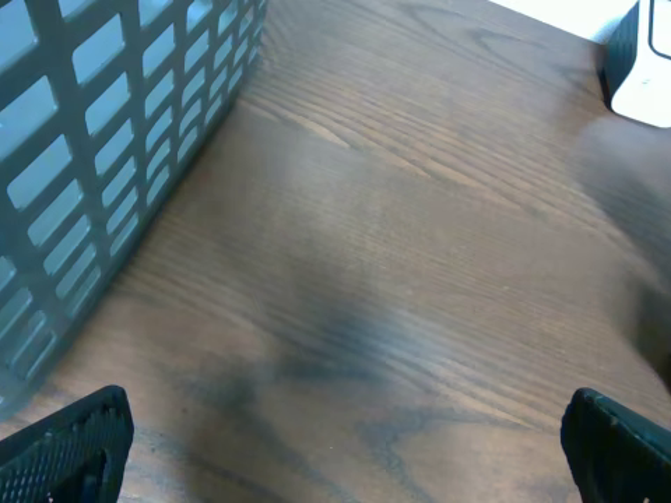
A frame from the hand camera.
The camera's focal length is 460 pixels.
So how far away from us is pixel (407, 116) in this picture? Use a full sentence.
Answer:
In this image, the depth of pixel (407, 116) is roughly 408 mm.
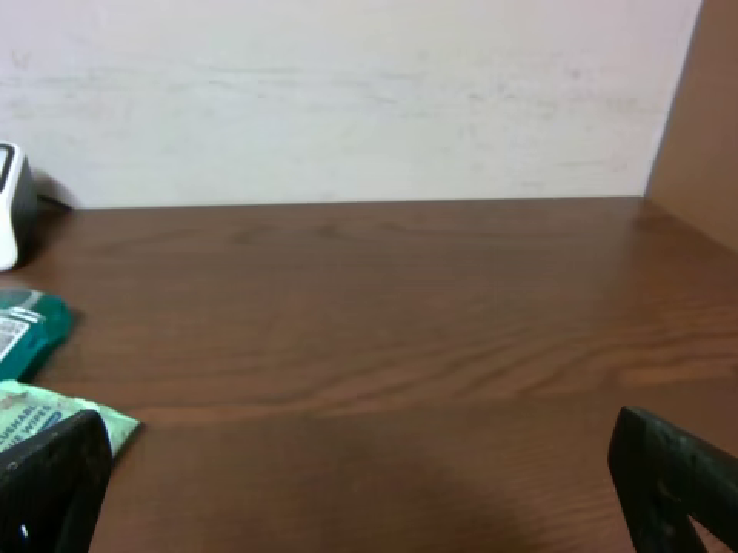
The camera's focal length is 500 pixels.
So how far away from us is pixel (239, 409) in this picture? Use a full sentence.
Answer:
In this image, the depth of pixel (239, 409) is roughly 322 mm.
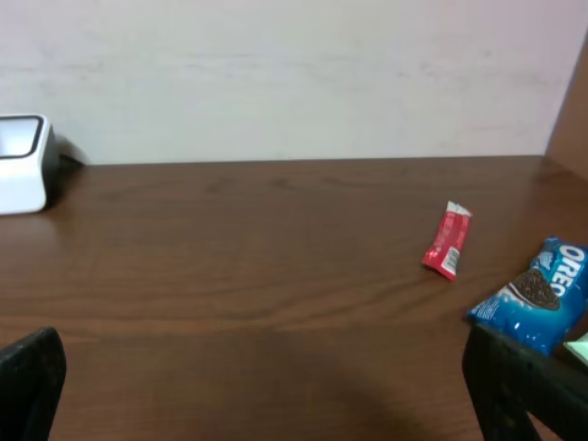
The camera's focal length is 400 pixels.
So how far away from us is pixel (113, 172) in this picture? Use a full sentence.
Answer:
In this image, the depth of pixel (113, 172) is roughly 563 mm.
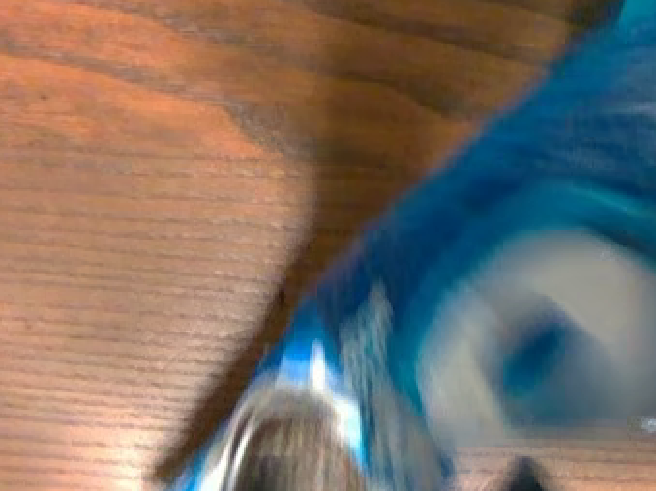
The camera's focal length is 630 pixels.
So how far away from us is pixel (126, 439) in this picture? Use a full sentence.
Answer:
In this image, the depth of pixel (126, 439) is roughly 175 mm.
